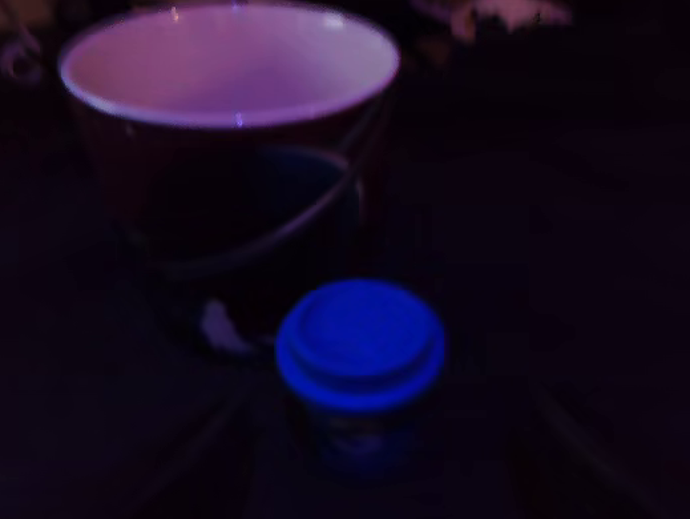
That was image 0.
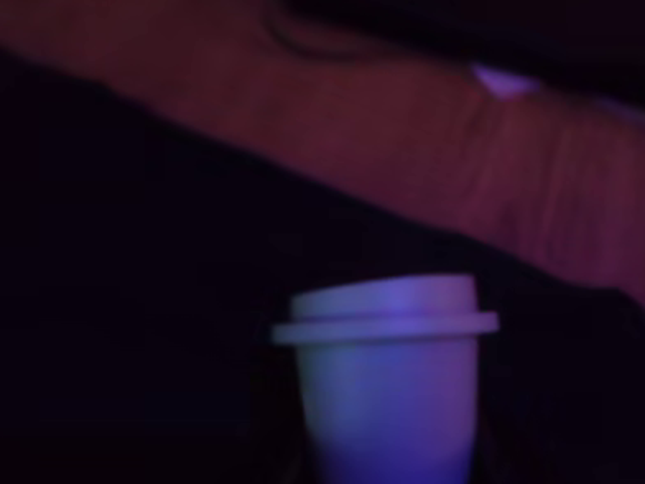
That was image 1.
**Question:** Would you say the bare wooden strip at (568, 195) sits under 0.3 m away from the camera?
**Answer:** yes

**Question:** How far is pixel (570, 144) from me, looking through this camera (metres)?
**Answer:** 0.269 m.

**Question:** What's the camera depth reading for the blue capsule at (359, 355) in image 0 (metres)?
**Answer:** About 0.123 m.

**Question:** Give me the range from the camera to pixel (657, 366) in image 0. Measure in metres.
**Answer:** 0.168 m from the camera.

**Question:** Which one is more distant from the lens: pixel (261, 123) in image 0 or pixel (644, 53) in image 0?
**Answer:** Pixel (644, 53) in image 0 lies farther out.

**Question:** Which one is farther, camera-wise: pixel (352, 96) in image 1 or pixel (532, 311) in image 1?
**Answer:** That's pixel (352, 96) in image 1.

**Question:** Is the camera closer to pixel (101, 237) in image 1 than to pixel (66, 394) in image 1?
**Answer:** no

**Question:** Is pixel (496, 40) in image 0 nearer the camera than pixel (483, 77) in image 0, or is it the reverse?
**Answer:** Pixel (483, 77) in image 0 is nearer.

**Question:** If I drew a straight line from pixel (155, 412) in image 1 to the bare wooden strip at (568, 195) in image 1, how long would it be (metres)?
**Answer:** About 0.155 m apart.

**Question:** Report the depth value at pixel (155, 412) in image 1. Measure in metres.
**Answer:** 0.177 m, roughly.

